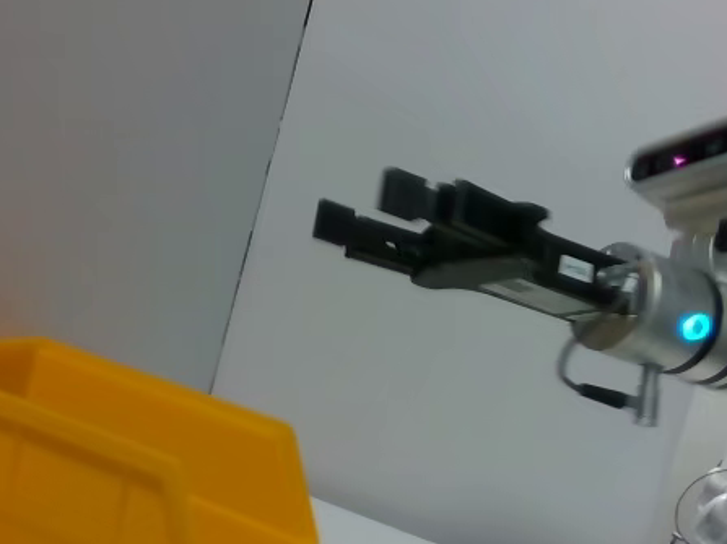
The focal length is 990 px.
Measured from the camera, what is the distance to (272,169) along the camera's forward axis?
2.930ft

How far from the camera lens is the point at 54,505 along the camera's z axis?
1.514ft

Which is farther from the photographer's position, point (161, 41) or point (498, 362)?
point (498, 362)

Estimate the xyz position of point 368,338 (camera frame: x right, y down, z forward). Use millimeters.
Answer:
(4, 59, 872)

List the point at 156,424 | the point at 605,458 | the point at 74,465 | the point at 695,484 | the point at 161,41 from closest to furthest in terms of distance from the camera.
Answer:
1. the point at 74,465
2. the point at 156,424
3. the point at 161,41
4. the point at 605,458
5. the point at 695,484

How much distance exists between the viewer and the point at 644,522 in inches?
32.19

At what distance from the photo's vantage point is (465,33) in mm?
852

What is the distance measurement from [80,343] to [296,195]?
0.278m

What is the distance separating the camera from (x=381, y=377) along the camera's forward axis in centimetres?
86.9

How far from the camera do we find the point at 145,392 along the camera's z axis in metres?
0.586

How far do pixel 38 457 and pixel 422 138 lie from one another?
19.34 inches

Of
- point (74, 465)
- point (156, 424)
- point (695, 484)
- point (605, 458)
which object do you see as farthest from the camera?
point (695, 484)

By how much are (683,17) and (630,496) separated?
387mm

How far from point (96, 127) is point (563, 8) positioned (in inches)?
16.10

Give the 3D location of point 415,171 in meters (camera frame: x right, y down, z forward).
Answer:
(0.045, -0.087, 0.860)

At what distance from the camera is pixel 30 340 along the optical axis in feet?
1.988

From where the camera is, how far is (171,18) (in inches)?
26.67

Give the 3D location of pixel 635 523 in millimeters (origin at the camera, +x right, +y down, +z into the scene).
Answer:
(222, 207, 819)

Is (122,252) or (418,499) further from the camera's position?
(418,499)

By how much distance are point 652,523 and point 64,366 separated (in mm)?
494

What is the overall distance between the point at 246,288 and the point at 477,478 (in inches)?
10.48

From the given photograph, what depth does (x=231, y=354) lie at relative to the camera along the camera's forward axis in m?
0.903

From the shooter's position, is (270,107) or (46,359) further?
(270,107)
